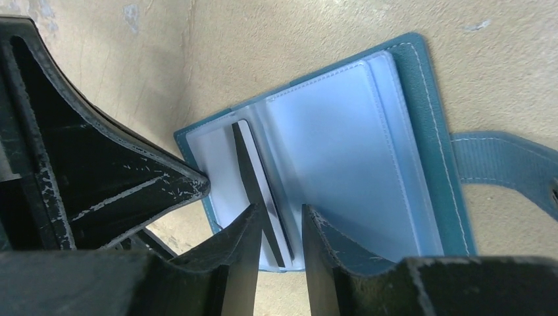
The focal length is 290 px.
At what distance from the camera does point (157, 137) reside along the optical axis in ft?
0.690

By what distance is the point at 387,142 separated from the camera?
0.388 feet

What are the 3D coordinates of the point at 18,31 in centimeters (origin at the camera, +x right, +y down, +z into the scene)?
(-8.3, -4.1, 8.9)

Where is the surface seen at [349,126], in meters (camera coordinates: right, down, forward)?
(0.028, -0.016, 0.124)

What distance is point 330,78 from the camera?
0.400 ft

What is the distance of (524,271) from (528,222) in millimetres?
101

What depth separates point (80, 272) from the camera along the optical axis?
0.104 feet

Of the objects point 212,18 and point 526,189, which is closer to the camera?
point 526,189

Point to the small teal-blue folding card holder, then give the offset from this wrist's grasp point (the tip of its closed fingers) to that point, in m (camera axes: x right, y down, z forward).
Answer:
(421, 99), offset (0.055, -0.051, -0.038)

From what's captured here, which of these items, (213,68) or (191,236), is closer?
(213,68)

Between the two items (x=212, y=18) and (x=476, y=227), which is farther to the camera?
(x=212, y=18)

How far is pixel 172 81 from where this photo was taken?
0.181 m

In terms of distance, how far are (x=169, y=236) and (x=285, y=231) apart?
0.136 metres

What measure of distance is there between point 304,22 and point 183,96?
94mm

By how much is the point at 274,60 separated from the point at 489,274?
127 millimetres

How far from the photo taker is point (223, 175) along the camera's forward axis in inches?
6.88

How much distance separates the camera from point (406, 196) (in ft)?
0.405

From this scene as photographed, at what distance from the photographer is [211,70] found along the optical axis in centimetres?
16.1
